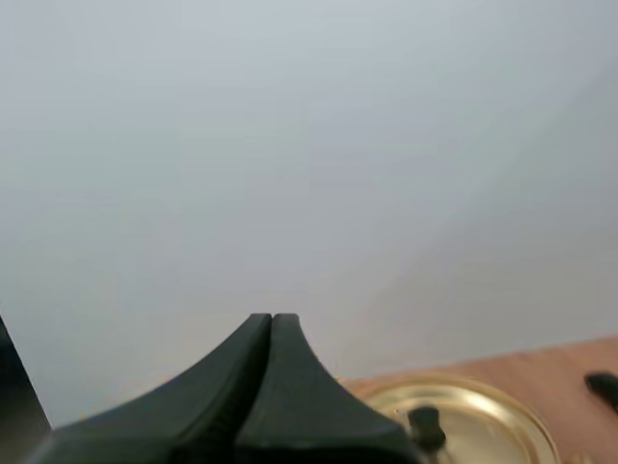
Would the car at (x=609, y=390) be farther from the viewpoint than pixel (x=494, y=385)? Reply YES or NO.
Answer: NO
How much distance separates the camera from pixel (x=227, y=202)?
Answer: 47.7 centimeters
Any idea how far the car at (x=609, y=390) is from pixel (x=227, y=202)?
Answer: 45.1 centimeters
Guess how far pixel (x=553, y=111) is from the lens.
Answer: 43.0 centimeters
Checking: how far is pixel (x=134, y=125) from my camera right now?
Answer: 45.8 centimeters
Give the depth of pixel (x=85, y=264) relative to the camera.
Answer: 50.7 centimeters
